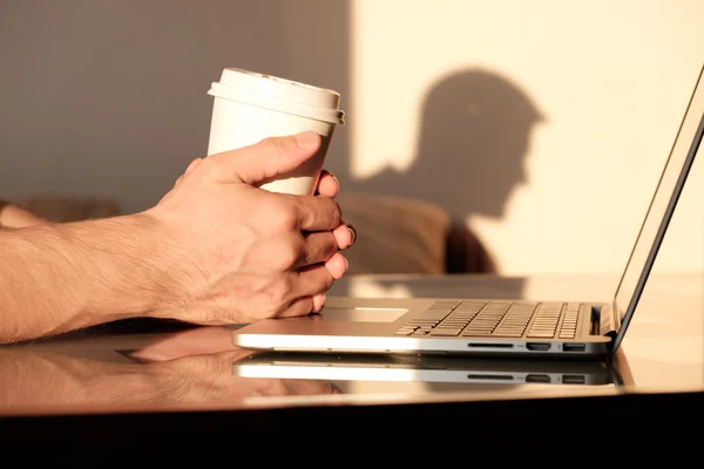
What distance separates the white paper coffee cup at pixel (271, 119) from the camera? Answer in centimetres. Round it. About 97 centimeters
Can you tell if the laptop keyboard at pixel (496, 319) is more than 42 centimeters away from the camera? Yes
how far is it the laptop keyboard at pixel (496, 319) to the white paper coffee cup at pixel (271, 119)
Answer in centimetres. Round it. About 20 centimeters
From the viewpoint of this shot, is the plastic cup lid at pixel (278, 95) under 60 centimeters away? No
what is distance of the point at (153, 287) to the camera
Answer in centimetres. Round it. About 97 centimeters
